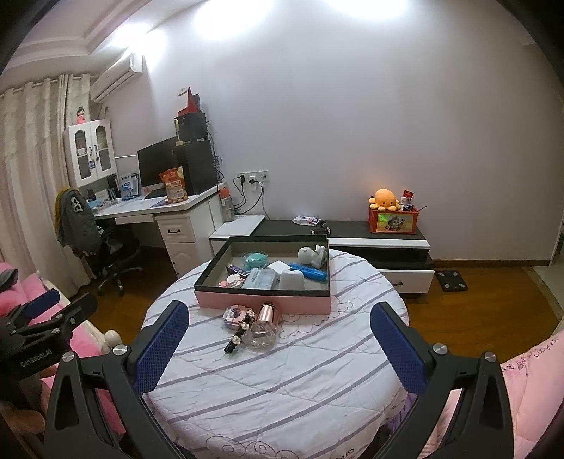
1. Which has more distance from the camera: pixel column 408, row 197 or pixel column 149, row 275?
pixel column 149, row 275
2. What is the distance between the camera and pixel column 108, row 159 (m)?
1.79
3. Depth-wise, which is further back, pixel column 419, row 322 or pixel column 299, row 153?
pixel column 299, row 153
4. Report the depth value at pixel column 202, row 149. (in m)
1.41
